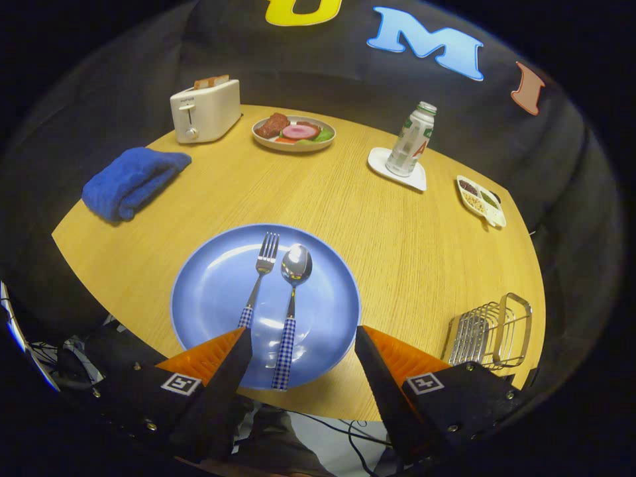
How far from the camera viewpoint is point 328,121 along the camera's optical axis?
0.521 meters

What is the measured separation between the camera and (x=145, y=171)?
0.218 meters

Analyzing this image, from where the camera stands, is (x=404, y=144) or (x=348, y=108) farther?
(x=348, y=108)

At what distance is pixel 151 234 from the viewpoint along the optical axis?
22.4cm

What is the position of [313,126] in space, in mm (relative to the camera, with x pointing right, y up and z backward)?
(-7, 294, -427)

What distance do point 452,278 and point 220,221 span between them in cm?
33.1

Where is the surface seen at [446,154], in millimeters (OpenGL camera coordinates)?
(390, 292, -508)

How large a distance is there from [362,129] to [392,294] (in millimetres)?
510

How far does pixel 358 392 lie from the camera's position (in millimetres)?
157

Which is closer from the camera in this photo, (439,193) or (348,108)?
(439,193)

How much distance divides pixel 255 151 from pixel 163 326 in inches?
14.64

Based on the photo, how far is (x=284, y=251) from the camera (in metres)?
0.232

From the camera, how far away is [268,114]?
1.683 ft

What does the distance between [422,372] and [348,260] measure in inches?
7.35

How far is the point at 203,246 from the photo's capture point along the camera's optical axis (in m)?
0.196

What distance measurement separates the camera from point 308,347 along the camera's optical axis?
0.175 m

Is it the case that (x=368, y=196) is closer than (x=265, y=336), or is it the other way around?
(x=265, y=336)

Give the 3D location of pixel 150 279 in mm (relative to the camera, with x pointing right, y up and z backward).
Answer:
(-195, -54, -188)

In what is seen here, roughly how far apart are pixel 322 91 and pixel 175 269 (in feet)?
1.995

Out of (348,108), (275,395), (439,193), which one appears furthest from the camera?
(348,108)

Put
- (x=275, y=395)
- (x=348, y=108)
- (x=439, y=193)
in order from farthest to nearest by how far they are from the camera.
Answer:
(x=348, y=108), (x=439, y=193), (x=275, y=395)

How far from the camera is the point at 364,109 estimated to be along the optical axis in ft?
1.583

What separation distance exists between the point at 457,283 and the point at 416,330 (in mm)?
108
